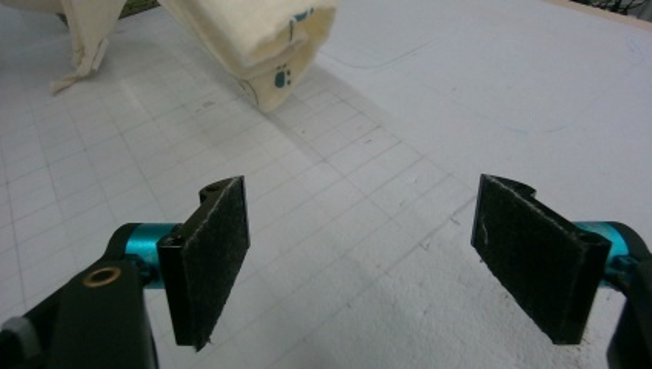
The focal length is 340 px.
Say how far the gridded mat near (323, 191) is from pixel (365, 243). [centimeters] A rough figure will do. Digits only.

4

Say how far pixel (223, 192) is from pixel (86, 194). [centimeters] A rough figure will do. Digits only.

16

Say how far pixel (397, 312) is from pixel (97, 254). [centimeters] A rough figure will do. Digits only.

16

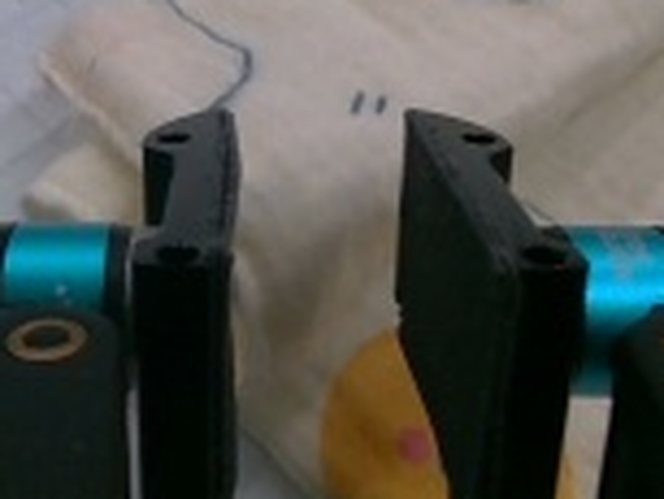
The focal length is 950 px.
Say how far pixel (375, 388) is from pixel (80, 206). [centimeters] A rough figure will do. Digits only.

5

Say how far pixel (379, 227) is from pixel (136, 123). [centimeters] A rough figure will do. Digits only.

4

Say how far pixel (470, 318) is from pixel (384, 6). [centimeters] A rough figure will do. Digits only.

8

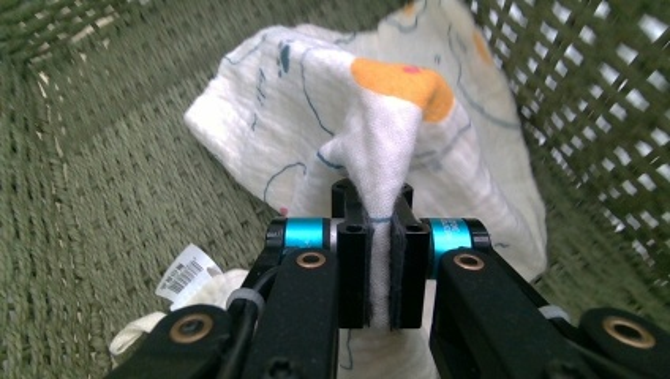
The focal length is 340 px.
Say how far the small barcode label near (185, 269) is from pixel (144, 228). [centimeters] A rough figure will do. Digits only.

4

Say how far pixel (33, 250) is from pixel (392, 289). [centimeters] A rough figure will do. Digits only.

19

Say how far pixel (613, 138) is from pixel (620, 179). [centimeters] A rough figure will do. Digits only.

2

